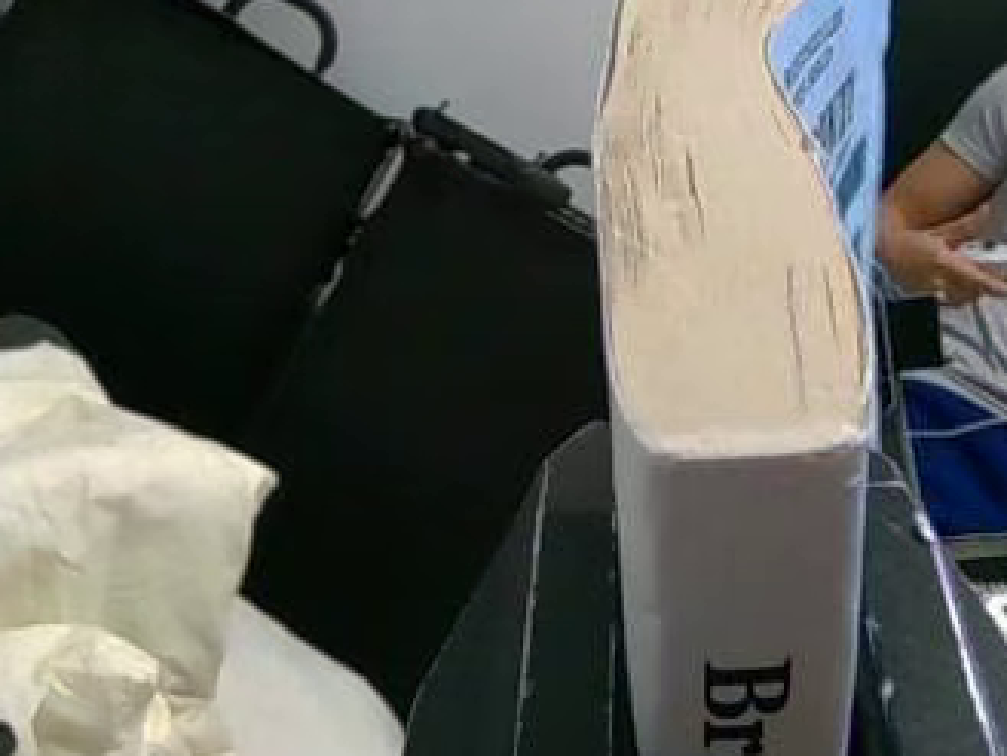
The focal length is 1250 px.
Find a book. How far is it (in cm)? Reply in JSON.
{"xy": [742, 87], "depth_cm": 8.0}
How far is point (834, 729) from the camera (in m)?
0.07
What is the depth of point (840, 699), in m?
0.07
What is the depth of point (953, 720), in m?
0.07
